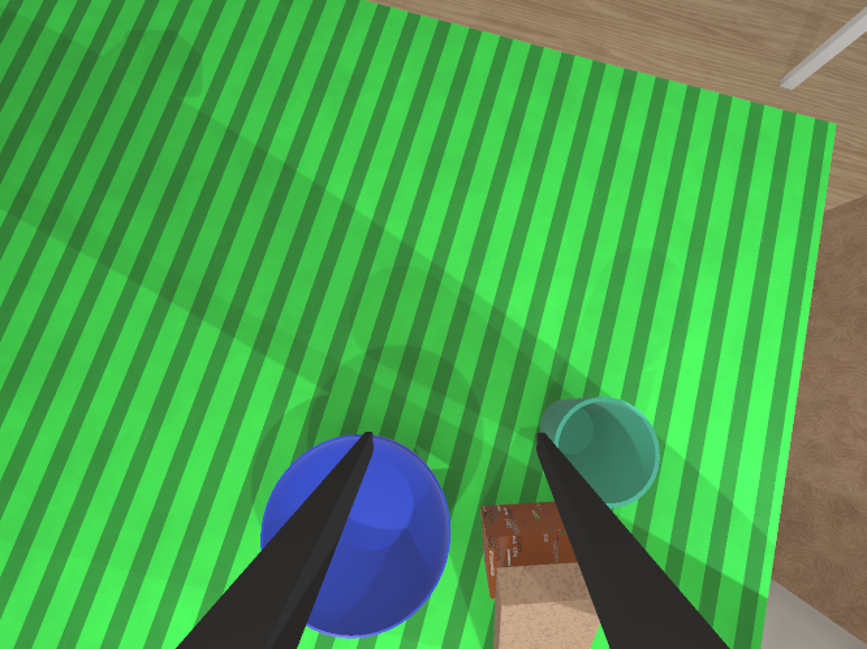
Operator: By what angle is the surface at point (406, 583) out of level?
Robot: About 57°.
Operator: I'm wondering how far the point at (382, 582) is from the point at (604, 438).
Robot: About 221 mm.
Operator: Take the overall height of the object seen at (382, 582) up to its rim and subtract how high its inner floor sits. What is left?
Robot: About 49 mm.
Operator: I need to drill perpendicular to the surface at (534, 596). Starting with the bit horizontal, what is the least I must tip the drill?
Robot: About 39°.
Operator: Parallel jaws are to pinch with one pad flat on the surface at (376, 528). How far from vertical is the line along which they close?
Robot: About 0°.
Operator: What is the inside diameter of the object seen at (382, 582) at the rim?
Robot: About 139 mm.
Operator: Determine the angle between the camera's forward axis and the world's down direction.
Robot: About 6°.
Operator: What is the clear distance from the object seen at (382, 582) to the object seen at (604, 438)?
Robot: About 87 mm.
